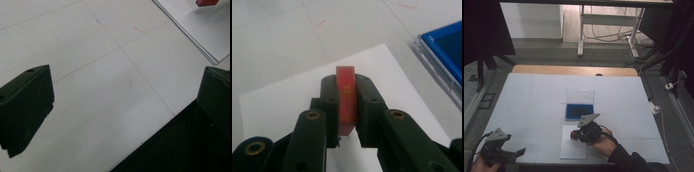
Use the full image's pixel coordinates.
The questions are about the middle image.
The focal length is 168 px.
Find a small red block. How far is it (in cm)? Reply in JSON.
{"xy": [345, 99], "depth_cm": 9.1}
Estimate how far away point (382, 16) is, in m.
0.19
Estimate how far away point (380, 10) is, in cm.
19.6
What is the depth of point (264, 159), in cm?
5.2
